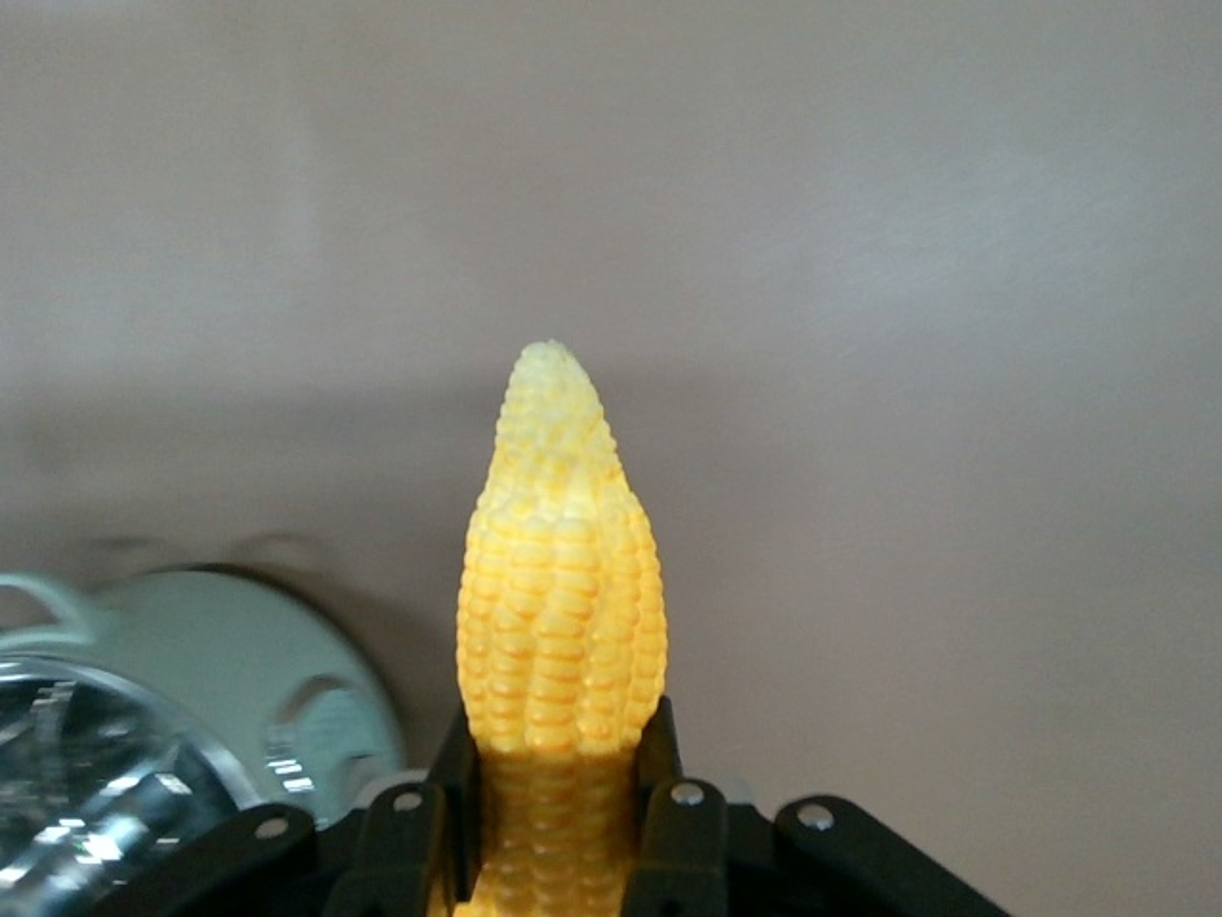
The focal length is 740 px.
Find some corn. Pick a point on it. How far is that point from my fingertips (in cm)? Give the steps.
Where the fingertips would meet: at (567, 730), depth ≈ 16.4 cm
Corn: at (562, 621), depth ≈ 13.1 cm
Forward = object depth − fingertip depth = 13.1 − 16.4 = -3.3 cm
Right of the fingertips ≈ 0.1 cm
Down from the fingertips ≈ -3.1 cm
Total distance = √(forward² + right² + down²) = √((-3.3)² + 0.1² + (-3.1)²) = 4.5 cm
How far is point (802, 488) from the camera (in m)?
0.404
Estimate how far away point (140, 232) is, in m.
0.427
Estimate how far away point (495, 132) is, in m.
0.387
